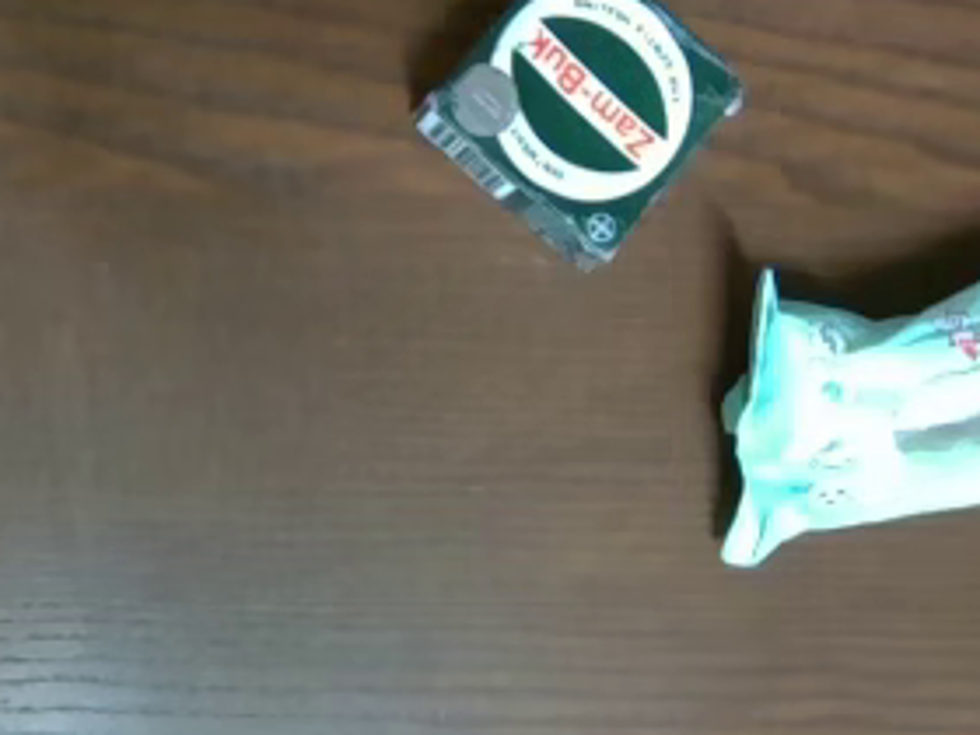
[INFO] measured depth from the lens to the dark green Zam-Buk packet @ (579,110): 0.297 m
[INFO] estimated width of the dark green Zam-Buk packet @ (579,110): 0.062 m
